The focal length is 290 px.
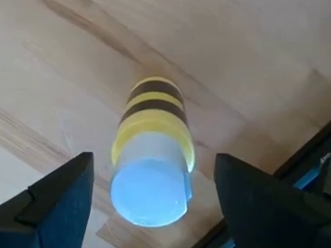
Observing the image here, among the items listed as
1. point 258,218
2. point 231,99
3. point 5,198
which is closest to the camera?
point 258,218

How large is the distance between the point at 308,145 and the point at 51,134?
0.548 ft

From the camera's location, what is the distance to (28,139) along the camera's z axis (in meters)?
0.20

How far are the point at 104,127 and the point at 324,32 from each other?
0.460 feet

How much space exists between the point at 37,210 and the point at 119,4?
0.444 feet

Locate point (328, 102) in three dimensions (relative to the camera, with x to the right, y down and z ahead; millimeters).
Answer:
(97, -13, 189)

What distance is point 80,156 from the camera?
96 millimetres

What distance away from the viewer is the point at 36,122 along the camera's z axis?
0.627ft

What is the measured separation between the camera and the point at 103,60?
176mm

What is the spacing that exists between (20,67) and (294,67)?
16.7 centimetres

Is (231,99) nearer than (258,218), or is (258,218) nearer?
(258,218)

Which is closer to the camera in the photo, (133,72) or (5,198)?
(133,72)

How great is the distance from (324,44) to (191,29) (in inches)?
2.97

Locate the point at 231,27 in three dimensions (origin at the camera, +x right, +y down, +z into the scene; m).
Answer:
(0.037, -0.055, 0.171)

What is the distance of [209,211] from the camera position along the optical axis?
0.22m

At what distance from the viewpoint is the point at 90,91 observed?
18.4cm

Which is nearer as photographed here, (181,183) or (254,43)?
(181,183)

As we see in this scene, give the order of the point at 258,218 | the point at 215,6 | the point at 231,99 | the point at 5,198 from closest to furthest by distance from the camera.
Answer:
the point at 258,218 → the point at 215,6 → the point at 231,99 → the point at 5,198

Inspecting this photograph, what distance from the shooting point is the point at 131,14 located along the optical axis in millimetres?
167

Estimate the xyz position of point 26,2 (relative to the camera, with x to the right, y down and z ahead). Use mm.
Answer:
(-81, -72, 162)

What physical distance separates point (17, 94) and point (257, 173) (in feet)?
0.52

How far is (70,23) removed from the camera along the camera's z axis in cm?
16.8

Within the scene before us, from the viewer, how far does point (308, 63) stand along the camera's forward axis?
7.08 inches
